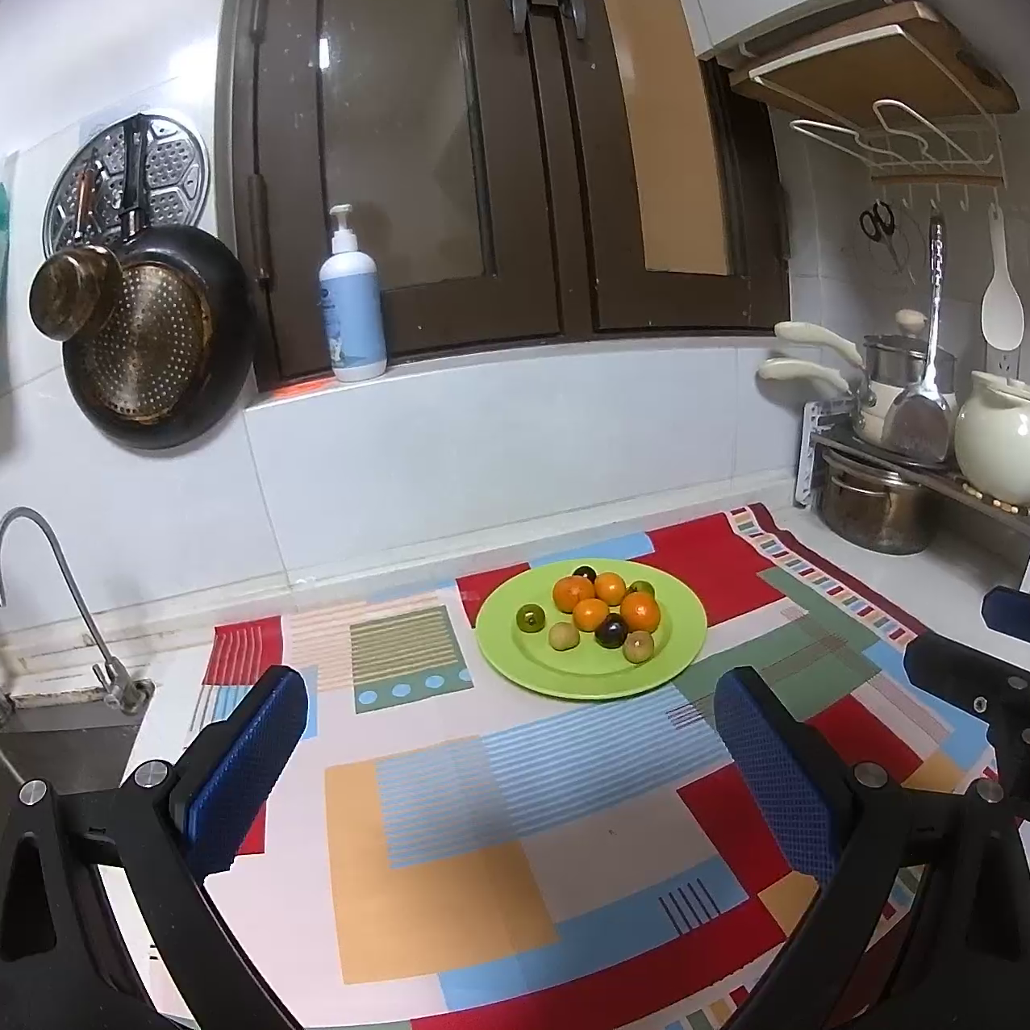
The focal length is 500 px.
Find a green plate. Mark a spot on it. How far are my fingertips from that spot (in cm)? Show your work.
Where the fingertips would meet: at (509, 658), depth ≈ 13.1 cm
Green plate: at (590, 671), depth ≈ 41.2 cm
Ahead = object depth − fingertip depth = 41.2 − 13.1 = 28.1 cm
Right of the fingertips ≈ 6.9 cm
Down from the fingertips ≈ 8.8 cm
Total distance = √(ahead² + right² + down²) = √(28.1² + 6.9² + 8.8²) = 30.2 cm
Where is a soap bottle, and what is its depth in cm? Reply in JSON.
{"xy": [348, 277], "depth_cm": 41.7}
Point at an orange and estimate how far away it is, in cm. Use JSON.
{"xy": [639, 609], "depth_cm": 43.7}
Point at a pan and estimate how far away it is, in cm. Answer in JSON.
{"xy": [168, 361], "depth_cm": 35.5}
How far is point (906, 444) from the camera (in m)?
0.46
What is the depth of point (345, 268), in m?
0.41
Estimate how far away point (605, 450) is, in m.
0.57
